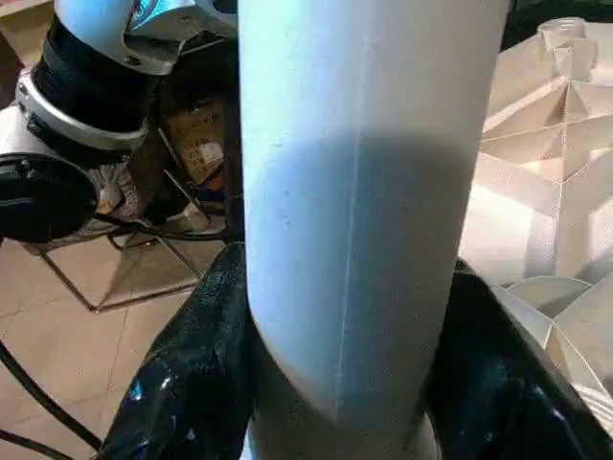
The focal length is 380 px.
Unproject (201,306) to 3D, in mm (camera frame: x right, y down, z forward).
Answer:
(-20, 14, 72)

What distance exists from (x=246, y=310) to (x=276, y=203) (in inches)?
1.00

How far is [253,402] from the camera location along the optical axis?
0.255 feet

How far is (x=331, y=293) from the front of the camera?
0.063m

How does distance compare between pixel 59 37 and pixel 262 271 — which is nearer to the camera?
pixel 262 271

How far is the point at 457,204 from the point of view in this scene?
62 millimetres

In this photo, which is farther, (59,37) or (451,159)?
(59,37)

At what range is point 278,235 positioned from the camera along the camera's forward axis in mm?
62

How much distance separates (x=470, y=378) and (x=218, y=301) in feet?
0.161

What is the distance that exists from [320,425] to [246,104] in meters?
0.062

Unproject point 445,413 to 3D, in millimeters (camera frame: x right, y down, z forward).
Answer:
(28, 36, 75)

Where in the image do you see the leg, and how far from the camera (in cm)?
(354, 212), 5.7 cm

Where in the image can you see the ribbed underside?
(546,192)

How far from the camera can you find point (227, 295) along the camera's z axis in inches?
2.93

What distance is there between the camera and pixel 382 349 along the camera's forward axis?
0.221 feet

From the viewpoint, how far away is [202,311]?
70mm

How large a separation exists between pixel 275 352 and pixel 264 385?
0.033 ft

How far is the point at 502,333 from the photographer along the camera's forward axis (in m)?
0.068
